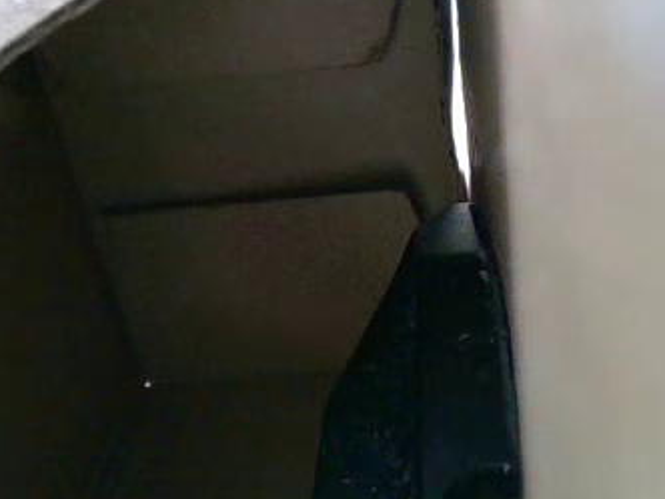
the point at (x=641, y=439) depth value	53 mm
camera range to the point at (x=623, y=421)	54 mm
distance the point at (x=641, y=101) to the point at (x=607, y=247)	11 mm
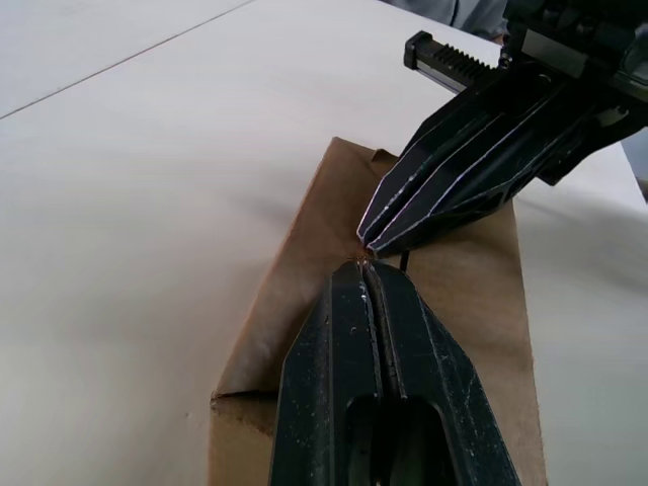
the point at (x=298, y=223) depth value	111 mm
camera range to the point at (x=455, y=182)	102 mm
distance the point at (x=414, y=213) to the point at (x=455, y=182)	13 mm
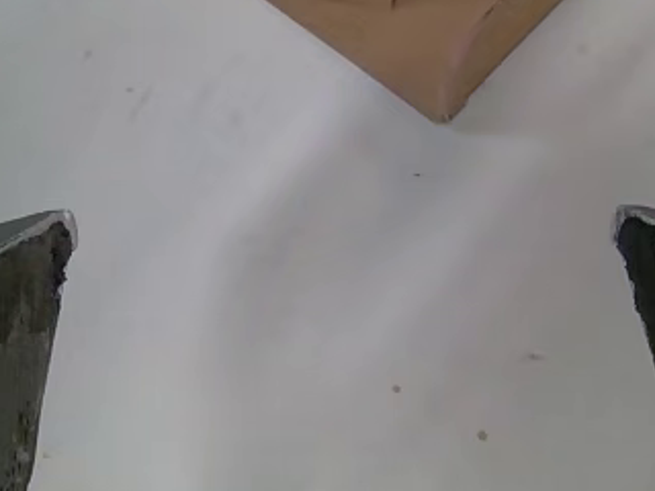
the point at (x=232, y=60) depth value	180 mm
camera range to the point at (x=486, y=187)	150 mm
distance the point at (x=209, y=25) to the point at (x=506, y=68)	72 mm
